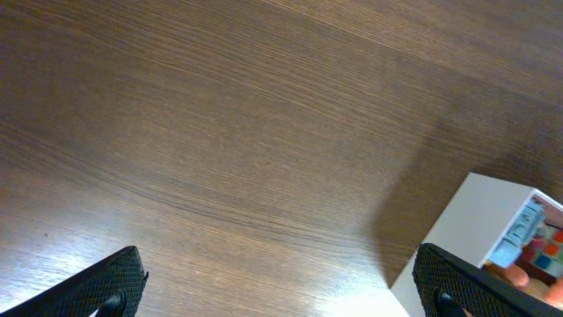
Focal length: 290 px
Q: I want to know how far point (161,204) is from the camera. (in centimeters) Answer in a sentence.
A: Point (161,204) lies at roughly 35.5 cm from the camera.
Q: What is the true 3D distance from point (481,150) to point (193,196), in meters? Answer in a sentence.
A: As the crow flies, point (481,150) to point (193,196) is 0.378 m.
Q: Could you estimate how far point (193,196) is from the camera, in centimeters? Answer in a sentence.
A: Measured from the camera, point (193,196) is 35.6 cm away.
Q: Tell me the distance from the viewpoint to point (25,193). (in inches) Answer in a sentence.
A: Point (25,193) lies at roughly 13.5 in from the camera.
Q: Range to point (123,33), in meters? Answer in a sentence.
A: In camera coordinates, point (123,33) has a depth of 0.329 m.
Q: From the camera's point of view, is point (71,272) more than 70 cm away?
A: No.
